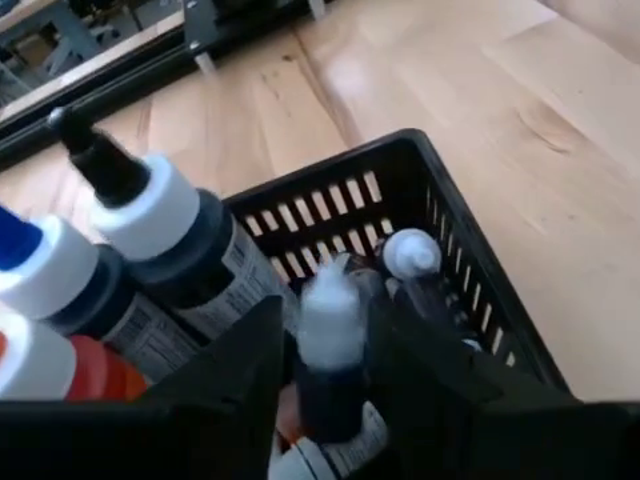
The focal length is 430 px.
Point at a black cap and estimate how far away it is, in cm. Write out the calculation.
Position in the image: (99, 152)
Opposite edges: (65, 107), (133, 198)
Span in the image = √((133 − 65)² + (198 − 107)²) = 114 px
Physical span ≈ 2.6 cm
Depth = focal length × physical span / span in the image = 430 × 2.6 / 114 = 9.8 cm
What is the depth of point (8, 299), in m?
0.109
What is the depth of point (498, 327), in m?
0.111
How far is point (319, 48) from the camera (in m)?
0.327
